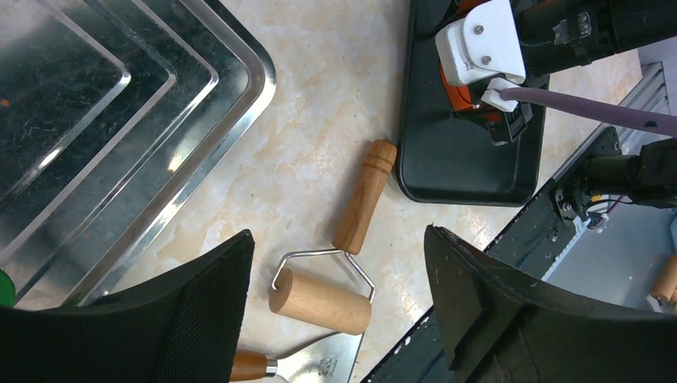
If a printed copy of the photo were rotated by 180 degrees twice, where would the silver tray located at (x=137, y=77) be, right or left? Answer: left
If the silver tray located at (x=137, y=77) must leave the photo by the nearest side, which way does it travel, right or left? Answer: left
